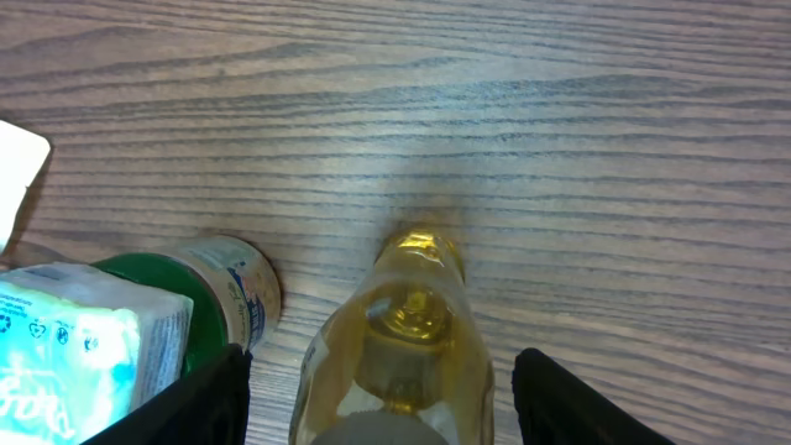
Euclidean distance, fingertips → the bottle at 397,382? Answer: Something like 1.9 centimeters.
